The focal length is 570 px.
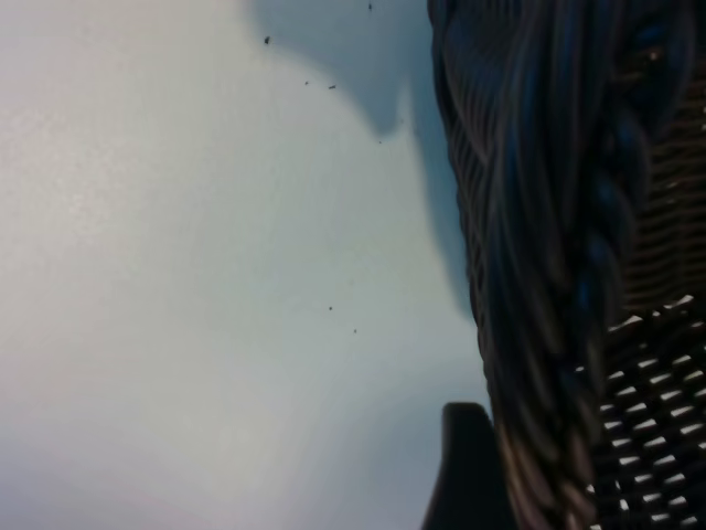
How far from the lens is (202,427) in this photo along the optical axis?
0.219 m

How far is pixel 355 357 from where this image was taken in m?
0.218

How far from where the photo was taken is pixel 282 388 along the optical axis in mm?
218

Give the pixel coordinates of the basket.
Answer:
(585, 221)

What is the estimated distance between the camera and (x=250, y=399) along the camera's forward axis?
0.217 m

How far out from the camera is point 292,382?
217 mm
